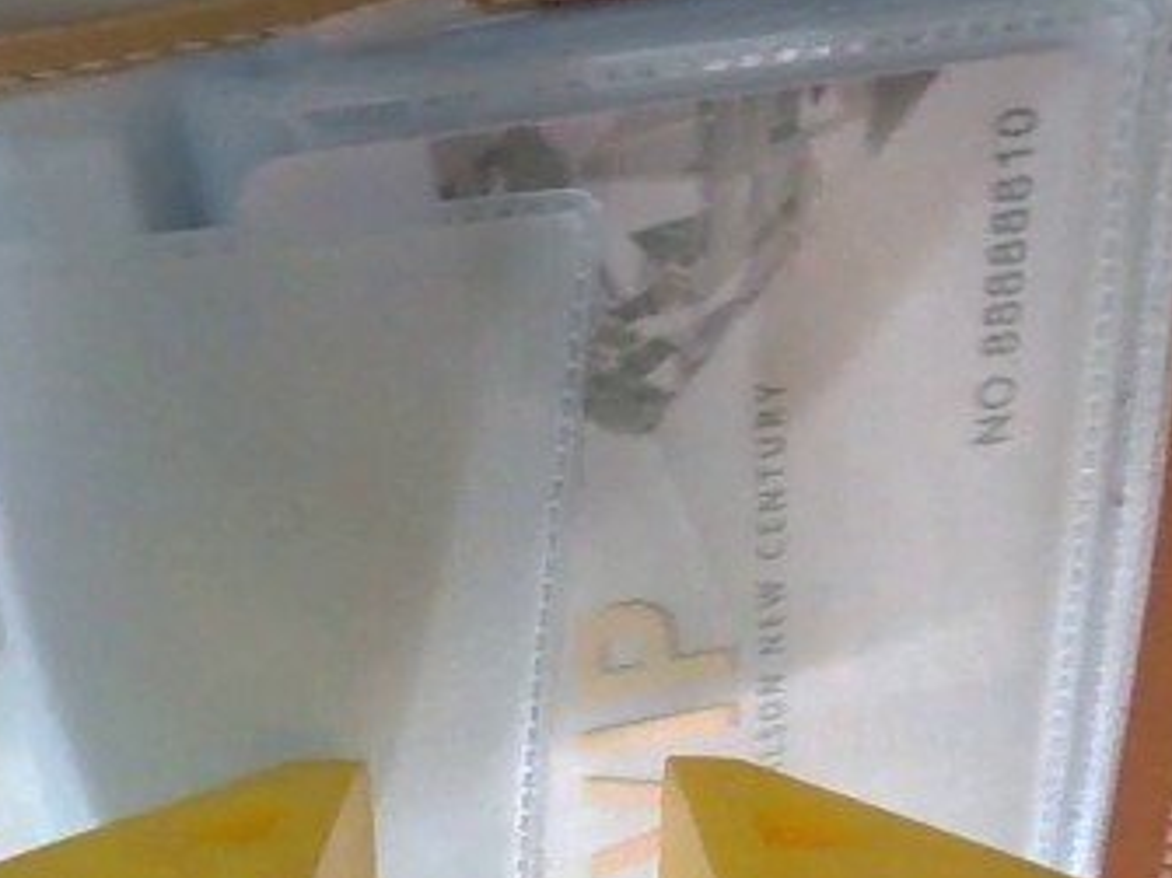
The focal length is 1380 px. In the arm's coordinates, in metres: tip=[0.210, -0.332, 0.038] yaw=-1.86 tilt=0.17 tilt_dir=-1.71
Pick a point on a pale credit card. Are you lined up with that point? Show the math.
Pale credit card: pixel (848, 421)
Where the gripper would land: (494, 739)
Offset right in the image ≈ 0.027 m
Offset up in the image ≈ 0.022 m
Image right, in the arm's axes = (cos(yaw), sin(yaw)) = (cos(-1.86), sin(-1.86)) = (-0.285, -0.958)
Image up, in the arm's axes = (-sin(yaw), cos(yaw)) = (0.958, -0.285)
Move = offset right · image right + offset up · image up = 0.027 · (-0.285, -0.958) + 0.022 · (0.958, -0.285) = (0.013, -0.032) m
Goal = tip + move = (0.210, -0.332) + (0.013, -0.032) = (0.223, -0.364) m
Length of the move = √(0.013² + (-0.032)²) = 0.035 m
Lined up (within 0.02 m)? 0.035 ≥ 0.02, so no
